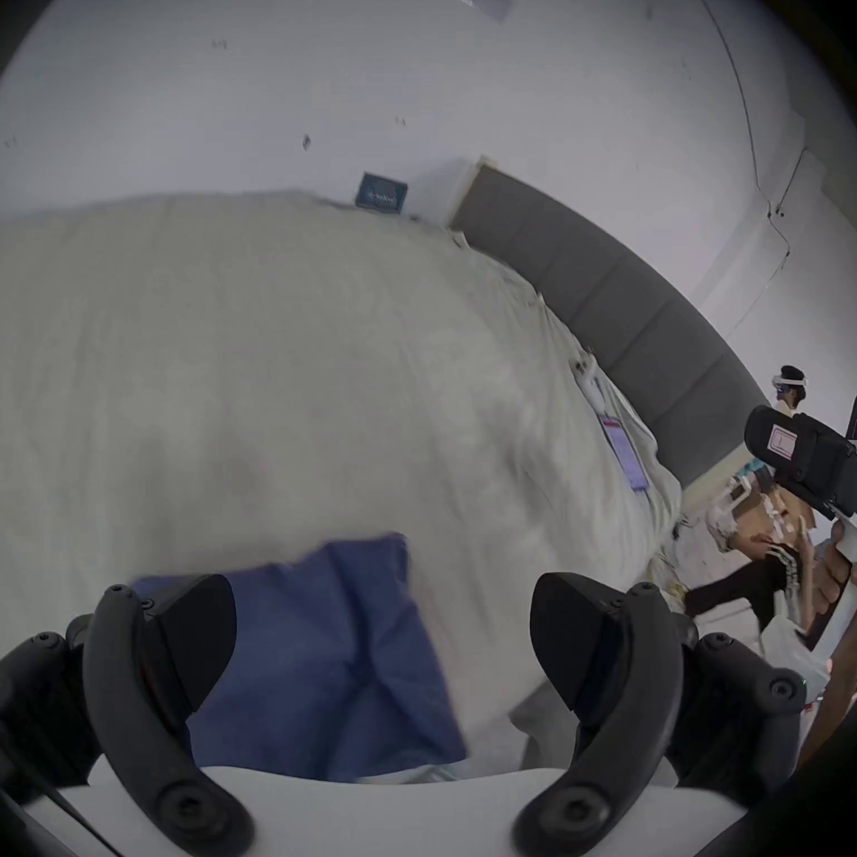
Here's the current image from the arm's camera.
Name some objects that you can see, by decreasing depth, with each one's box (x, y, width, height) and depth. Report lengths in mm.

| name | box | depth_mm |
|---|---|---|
| dark blue box | [355, 173, 53, 41] | 918 |
| purple smartphone | [599, 416, 50, 75] | 525 |

